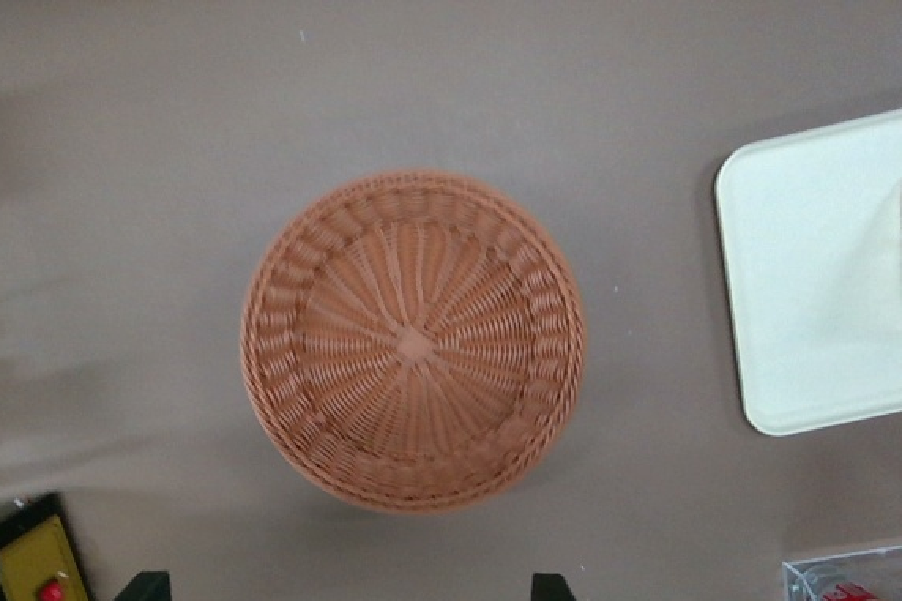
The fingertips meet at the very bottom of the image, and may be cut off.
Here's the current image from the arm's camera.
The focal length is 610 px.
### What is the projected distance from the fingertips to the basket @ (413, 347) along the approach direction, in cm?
Around 40.8 centimetres

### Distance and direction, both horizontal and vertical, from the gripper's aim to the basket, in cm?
Right 2.6 centimetres and up 2.1 centimetres

